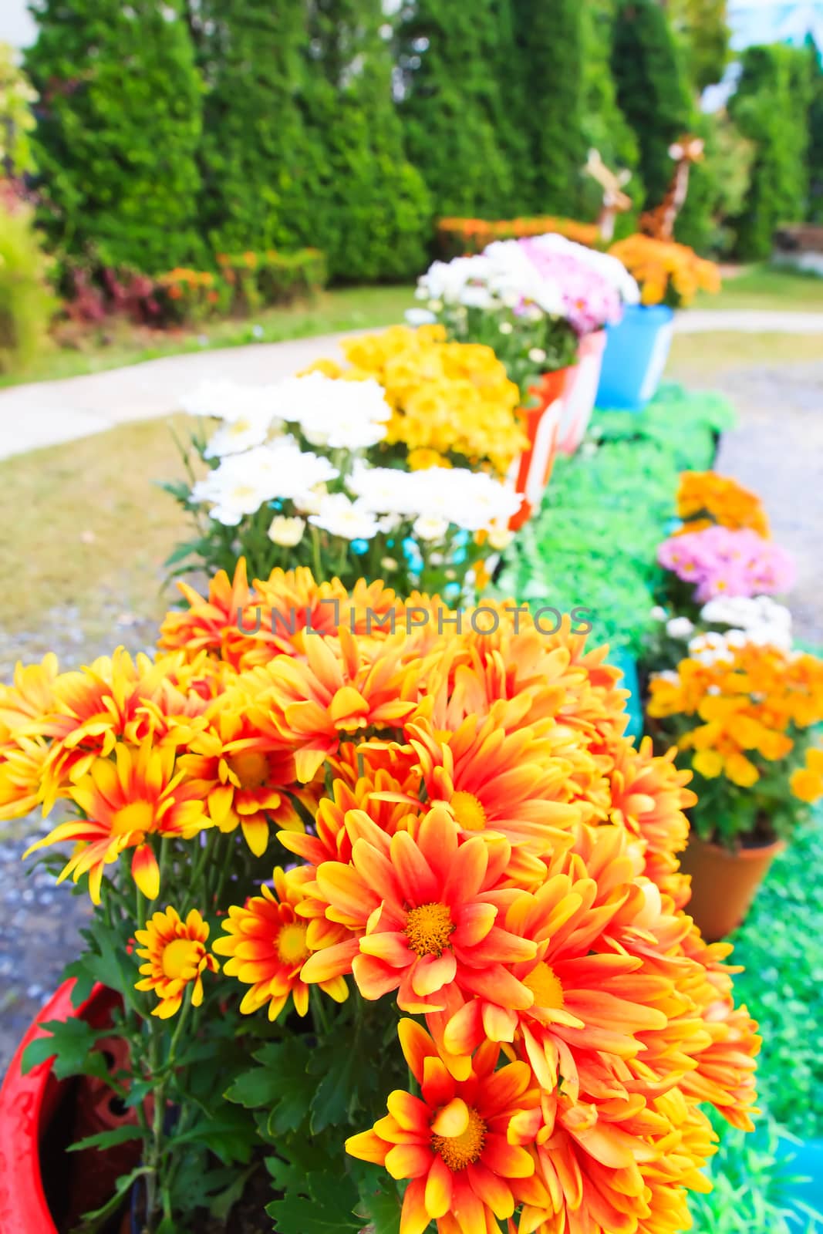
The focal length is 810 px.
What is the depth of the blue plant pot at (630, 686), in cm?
213.5
